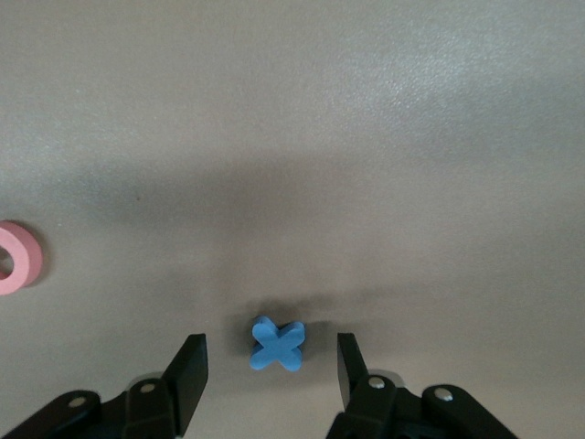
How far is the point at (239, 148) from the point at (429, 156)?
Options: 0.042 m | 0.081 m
0.081 m
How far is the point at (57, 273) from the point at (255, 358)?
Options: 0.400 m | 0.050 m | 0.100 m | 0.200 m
0.100 m
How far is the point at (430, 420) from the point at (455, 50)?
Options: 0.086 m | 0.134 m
0.134 m
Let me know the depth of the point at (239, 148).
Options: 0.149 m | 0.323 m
0.149 m
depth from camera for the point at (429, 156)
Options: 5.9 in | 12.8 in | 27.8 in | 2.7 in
5.9 in
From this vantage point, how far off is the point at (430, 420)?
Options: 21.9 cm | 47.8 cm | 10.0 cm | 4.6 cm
10.0 cm
